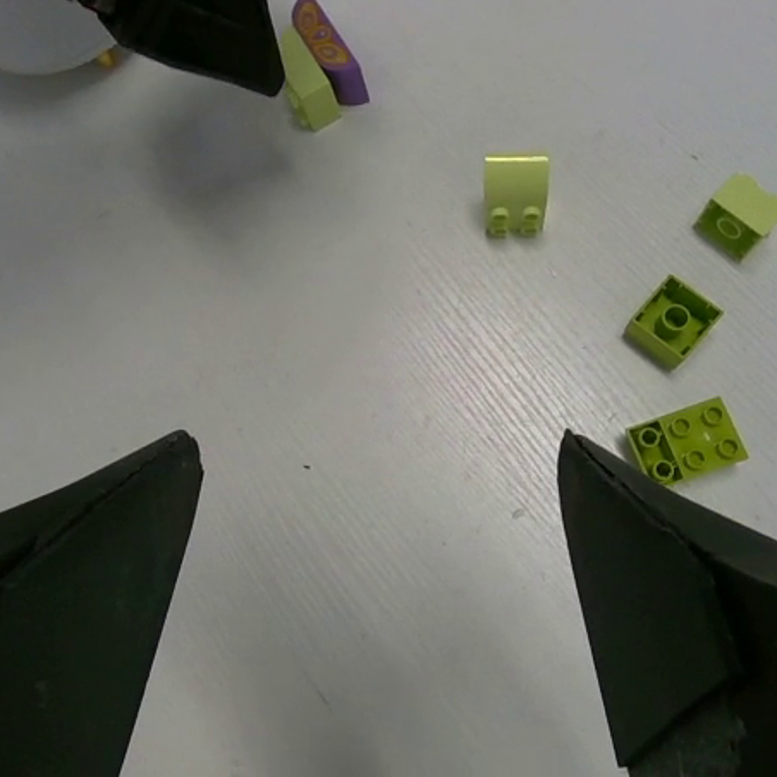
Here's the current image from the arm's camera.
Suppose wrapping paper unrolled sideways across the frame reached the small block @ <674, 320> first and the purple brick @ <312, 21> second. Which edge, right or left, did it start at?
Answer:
right
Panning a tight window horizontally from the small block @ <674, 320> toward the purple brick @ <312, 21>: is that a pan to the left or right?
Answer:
left
